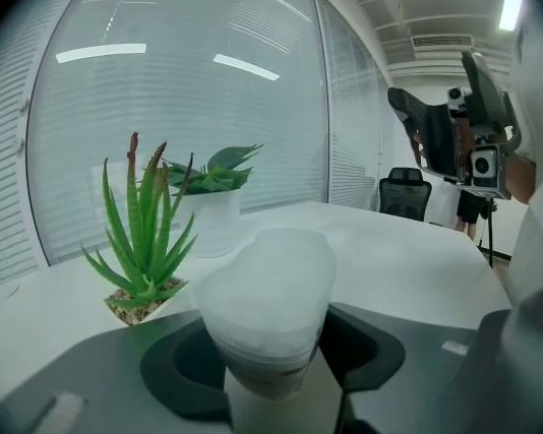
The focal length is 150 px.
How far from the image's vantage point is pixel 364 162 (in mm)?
1081

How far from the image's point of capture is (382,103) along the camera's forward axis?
50.91 inches

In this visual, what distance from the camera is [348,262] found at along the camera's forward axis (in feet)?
0.70

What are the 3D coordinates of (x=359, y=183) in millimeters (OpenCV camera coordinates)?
(672, -268, 1074)

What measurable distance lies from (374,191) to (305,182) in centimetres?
115.3

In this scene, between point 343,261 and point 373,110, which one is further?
point 373,110

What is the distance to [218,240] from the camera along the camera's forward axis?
0.21m

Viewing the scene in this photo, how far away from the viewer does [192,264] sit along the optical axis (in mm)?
202

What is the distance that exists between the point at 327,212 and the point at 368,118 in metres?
1.18

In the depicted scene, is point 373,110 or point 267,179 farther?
point 373,110

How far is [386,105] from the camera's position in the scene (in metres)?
1.41

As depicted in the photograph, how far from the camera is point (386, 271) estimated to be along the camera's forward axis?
0.18m

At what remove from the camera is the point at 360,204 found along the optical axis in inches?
46.02

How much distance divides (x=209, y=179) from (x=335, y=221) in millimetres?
341

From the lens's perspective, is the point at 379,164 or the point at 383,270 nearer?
the point at 383,270

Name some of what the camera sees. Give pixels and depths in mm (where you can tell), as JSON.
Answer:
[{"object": "container", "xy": [268, 285]}, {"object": "office chair", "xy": [406, 187], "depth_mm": 1163}, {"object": "glass wall", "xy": [186, 101]}]

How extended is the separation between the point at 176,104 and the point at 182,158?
0.14m

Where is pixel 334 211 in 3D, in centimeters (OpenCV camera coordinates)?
(21.3, -1.9, 50.1)
